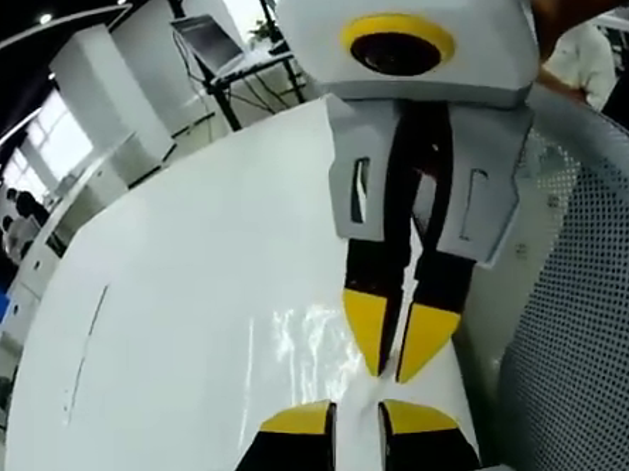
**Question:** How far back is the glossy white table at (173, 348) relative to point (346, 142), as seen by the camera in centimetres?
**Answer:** 19.7 cm

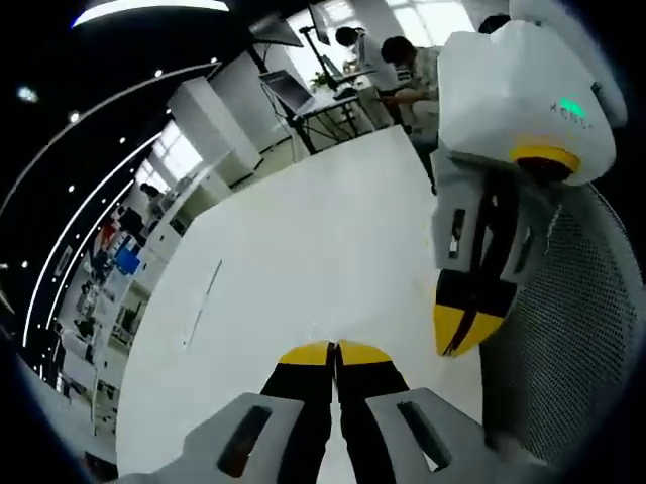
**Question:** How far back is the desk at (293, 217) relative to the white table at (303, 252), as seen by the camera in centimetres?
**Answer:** 10.8 cm

